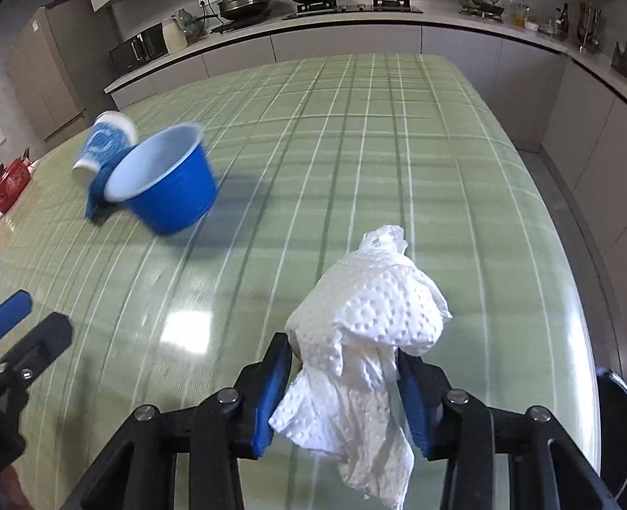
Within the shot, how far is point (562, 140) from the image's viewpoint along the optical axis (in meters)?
1.06

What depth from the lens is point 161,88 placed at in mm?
1432

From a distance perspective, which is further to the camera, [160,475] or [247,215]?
[247,215]

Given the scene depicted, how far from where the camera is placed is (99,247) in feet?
0.67

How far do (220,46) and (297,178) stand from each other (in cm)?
156.5

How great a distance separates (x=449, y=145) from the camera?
0.20 m

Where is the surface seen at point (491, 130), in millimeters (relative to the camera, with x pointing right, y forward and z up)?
(157, 207, 116)

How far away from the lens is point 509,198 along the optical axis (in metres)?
0.16

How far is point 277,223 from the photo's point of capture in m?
0.18

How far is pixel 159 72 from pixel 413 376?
1.98 m

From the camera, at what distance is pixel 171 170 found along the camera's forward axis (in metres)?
0.15

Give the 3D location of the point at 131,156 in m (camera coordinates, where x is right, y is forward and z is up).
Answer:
(-0.145, 0.185, 0.078)

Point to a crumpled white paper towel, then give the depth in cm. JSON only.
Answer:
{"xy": [375, 314], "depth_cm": 8.0}

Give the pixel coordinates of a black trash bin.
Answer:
(619,422)

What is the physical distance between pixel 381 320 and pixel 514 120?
1815 mm

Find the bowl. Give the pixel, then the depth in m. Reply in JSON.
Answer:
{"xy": [169, 187], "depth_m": 0.160}

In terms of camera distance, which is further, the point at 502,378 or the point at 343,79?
the point at 343,79

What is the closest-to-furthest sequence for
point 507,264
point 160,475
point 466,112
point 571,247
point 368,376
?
point 160,475
point 368,376
point 507,264
point 466,112
point 571,247

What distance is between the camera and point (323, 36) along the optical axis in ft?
3.68

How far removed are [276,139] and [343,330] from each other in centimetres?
20.4
